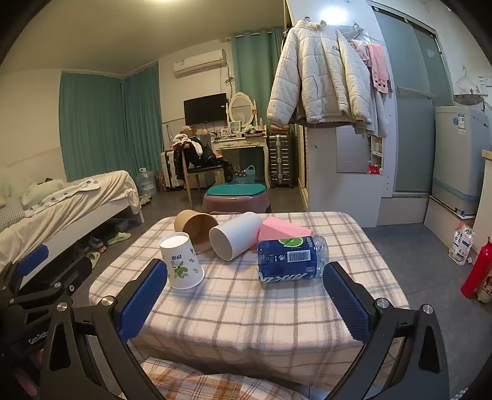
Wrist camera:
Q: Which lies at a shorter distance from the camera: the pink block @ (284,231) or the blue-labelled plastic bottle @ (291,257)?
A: the blue-labelled plastic bottle
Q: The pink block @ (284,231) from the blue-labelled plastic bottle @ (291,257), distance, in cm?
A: 8.5 cm
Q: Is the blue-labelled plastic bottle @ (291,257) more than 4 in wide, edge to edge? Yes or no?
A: no
